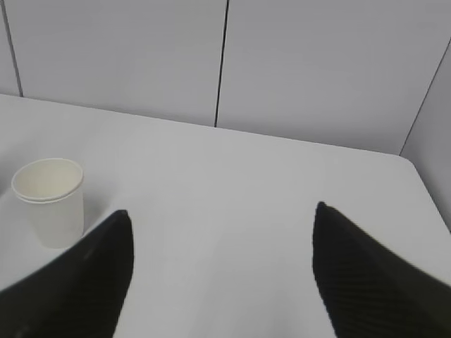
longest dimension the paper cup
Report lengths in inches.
4.0in.
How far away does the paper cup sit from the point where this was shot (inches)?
16.5in.
